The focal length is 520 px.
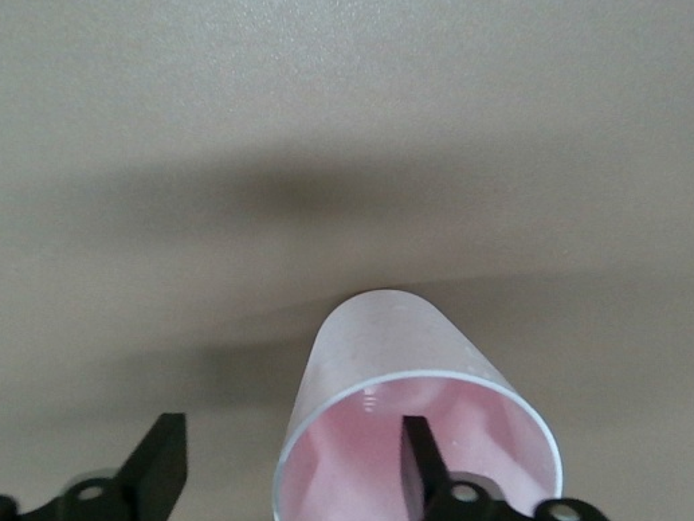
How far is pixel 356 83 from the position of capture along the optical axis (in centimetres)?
18.3

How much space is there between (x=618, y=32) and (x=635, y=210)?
66 millimetres

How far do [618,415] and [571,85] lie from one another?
14.4 centimetres

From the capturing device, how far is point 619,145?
0.642ft

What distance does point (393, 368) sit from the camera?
0.440 feet

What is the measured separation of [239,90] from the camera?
0.18 m

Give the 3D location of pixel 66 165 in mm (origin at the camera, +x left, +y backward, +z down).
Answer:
(103, -185, -35)

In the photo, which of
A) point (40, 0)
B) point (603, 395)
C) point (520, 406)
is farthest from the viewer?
point (603, 395)

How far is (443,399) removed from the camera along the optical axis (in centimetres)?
21.7

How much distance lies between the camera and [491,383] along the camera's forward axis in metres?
0.13

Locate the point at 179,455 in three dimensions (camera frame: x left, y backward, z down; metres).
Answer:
(0.049, -0.152, 0.057)

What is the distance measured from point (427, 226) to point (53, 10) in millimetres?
152

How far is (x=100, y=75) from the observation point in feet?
0.58

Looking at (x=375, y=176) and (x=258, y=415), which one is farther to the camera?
(x=258, y=415)

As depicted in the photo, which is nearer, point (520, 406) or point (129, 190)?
point (520, 406)

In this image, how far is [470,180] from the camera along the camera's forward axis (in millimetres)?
196

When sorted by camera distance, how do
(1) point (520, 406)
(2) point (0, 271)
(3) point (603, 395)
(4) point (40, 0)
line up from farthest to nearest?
1. (3) point (603, 395)
2. (2) point (0, 271)
3. (4) point (40, 0)
4. (1) point (520, 406)

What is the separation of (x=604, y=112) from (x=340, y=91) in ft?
0.32

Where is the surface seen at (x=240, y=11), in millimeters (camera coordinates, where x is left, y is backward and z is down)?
(36, -172, -85)

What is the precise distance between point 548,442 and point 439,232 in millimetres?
87

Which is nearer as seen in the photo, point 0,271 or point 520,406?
point 520,406

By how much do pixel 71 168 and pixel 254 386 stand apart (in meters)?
0.11

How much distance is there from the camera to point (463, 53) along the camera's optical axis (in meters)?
0.18
